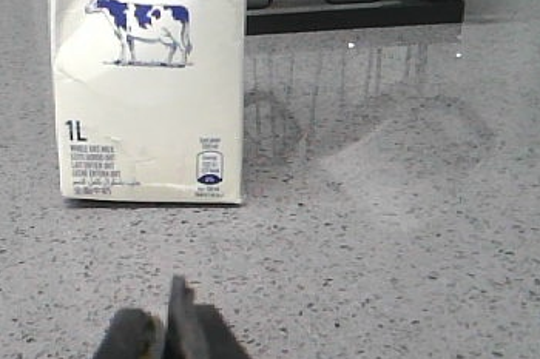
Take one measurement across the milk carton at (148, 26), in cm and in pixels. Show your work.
Real span ≈ 7.1 cm
Endpoints: (51, 26), (243, 26)
Span in the image = 243 − 51 = 192 px
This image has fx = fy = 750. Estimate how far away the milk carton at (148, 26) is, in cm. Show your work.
Depth = focal length × real span / span in the image = 750 × 7.1 / 192 = 27.7 cm
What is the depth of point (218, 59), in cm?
27.9
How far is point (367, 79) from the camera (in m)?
0.444
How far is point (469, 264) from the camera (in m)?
0.265
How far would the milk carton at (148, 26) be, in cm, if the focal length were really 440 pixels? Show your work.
Depth = focal length × real span / span in the image = 440 × 7.1 / 192 = 16.3 cm
